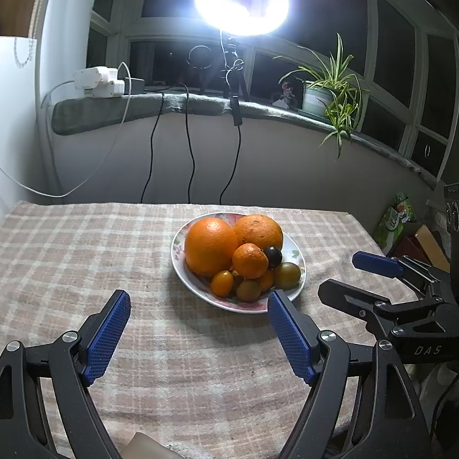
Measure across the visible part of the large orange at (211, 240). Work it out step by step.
Actual size ≈ 6.8 cm
Endpoints: (199, 275), (219, 219)
Apparent size = sqrt((219 - 199)^2 + (275 - 219)^2) = 59 px
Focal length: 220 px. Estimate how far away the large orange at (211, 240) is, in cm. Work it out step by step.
Depth = focal length * actual size / apparent size = 220 * 6.8 / 59 = 25.4 cm
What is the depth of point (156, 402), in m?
0.15
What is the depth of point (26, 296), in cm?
20.7
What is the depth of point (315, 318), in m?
0.23
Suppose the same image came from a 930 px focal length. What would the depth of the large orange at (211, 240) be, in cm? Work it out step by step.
Depth = focal length * actual size / apparent size = 930 * 6.8 / 59 = 107.2 cm
